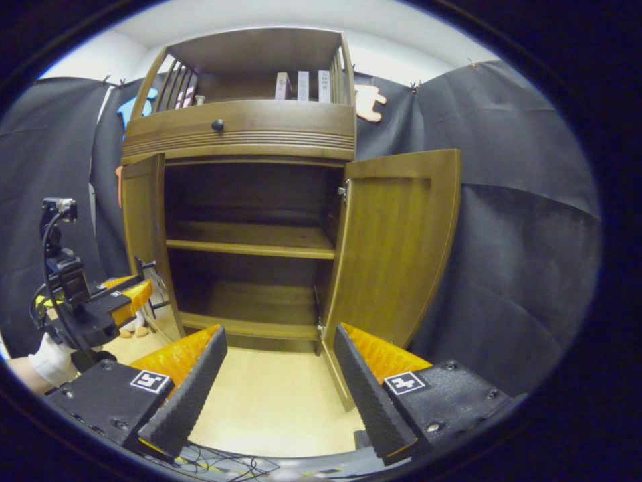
**Question:** Please compute the straight-line distance between the point at (435, 345) and the point at (318, 252). (Unit: m) A rough figure will do.
**Answer:** 0.93 m

**Question:** What's the spatial distance between the point at (353, 179) and the point at (311, 181)? (Unit: m) A rough figure will do.
**Answer:** 0.40 m

**Question:** What's the camera depth reading for the point at (283, 273)? (Unit: m) A rough figure will do.
**Answer:** 0.86 m

**Question:** Nearer to camera: the point at (192, 308), or the point at (318, 252)?
**Answer:** the point at (318, 252)

**Question:** Which is farther from the spot the photo was taken from, the point at (311, 181) or the point at (435, 345)?
**Answer:** the point at (435, 345)

**Question:** Depth to the point at (384, 287), please. (Unit: m) A rough figure will do.
**Answer:** 0.29 m

**Question:** The point at (353, 179) is how far from the camera? (Unit: m) A rough figure will do.
**Answer:** 0.39 m

**Question:** What's the length of the vector from the point at (283, 273) to the point at (192, 308)? (Unit: m) A rough figure will do.
**Answer:** 0.40 m

